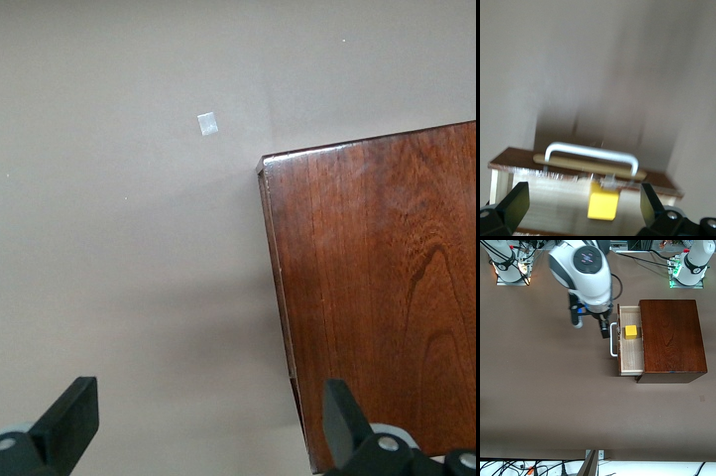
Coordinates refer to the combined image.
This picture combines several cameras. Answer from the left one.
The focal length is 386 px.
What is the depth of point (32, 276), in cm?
59.5
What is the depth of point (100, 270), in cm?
59.2
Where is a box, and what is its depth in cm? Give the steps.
Location: (411, 287)
Endpoints: (390, 136), (442, 453)
Size in pixels = √((442 − 390)² + (453 − 136)²) = 321 px
Real size ≈ 33.8 cm
Depth = focal length × real size ÷ size in pixels = 386 × 33.8 ÷ 321 = 40.6 cm
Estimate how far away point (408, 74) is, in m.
0.55
